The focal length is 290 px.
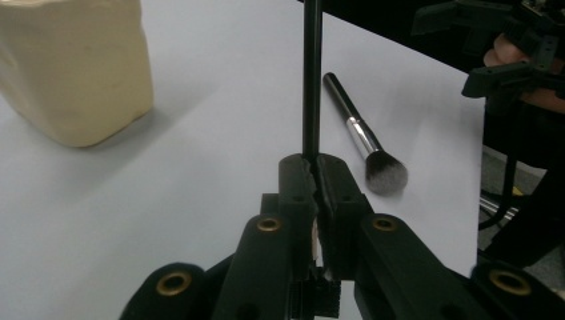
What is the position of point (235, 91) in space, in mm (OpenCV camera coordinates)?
(-50, -72, 303)

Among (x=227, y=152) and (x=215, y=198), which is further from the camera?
(x=227, y=152)

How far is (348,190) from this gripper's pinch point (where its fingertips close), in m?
0.032

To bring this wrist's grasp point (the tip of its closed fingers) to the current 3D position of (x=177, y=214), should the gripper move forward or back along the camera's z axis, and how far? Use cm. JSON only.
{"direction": "forward", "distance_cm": 8.8}

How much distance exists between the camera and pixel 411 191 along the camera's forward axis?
0.264m

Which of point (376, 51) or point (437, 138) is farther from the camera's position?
point (376, 51)

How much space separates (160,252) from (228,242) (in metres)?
0.043

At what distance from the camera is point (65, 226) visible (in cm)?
18.0

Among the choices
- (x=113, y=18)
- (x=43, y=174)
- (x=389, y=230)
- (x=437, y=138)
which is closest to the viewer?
(x=389, y=230)

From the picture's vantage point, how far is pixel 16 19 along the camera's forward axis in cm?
14.0

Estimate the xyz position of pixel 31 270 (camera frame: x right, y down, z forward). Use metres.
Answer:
(-0.141, 0.062, 0.161)

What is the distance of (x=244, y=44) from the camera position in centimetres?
36.6

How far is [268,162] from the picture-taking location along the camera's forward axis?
251 millimetres

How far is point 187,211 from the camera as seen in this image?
20.5 centimetres

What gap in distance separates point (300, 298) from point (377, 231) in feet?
0.125

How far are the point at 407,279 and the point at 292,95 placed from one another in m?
0.283

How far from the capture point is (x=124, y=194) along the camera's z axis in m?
0.203

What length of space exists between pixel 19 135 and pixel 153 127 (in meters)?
0.092

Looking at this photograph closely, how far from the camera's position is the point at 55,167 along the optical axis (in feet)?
0.670

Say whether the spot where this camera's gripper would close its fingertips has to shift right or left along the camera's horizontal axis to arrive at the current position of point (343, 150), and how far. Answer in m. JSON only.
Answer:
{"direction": "right", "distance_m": 0.049}

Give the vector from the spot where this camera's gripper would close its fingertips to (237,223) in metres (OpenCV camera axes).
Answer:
(-0.042, 0.038, 0.094)

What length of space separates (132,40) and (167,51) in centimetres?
13.6

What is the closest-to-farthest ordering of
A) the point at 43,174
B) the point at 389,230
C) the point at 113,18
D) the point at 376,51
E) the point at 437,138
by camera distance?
the point at 389,230 < the point at 113,18 < the point at 43,174 < the point at 437,138 < the point at 376,51

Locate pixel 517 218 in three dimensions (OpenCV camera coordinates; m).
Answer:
(0.333, 0.082, 0.407)

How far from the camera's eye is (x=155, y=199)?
0.673ft

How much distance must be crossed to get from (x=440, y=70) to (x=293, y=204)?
0.457m

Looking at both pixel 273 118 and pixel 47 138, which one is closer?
pixel 47 138
